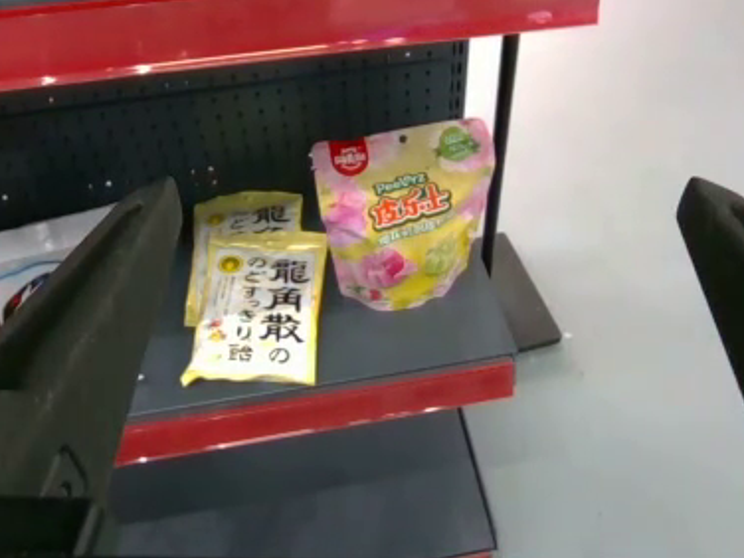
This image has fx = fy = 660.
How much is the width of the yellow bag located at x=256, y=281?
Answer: about 12.5 cm
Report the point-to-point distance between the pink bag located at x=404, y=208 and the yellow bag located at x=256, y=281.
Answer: about 19.4 cm
